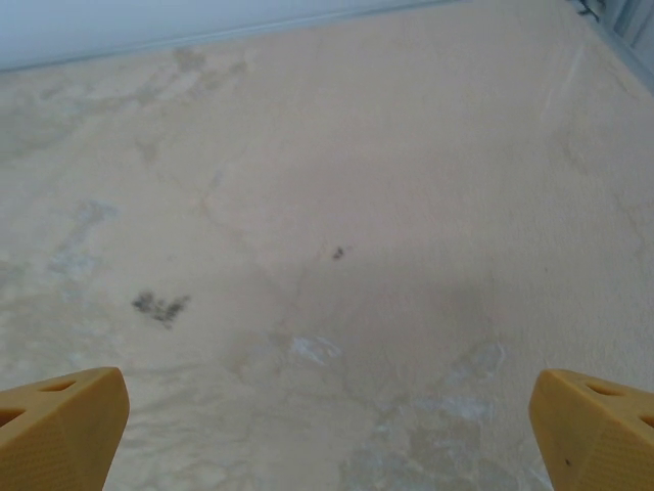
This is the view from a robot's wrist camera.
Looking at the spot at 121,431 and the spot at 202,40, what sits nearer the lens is the spot at 121,431.
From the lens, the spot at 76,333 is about 21 centimetres away.
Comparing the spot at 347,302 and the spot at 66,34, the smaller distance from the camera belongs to the spot at 347,302.
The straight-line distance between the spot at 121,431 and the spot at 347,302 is 13 centimetres.
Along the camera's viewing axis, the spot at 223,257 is 23 centimetres out.
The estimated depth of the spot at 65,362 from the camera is 20 centimetres.
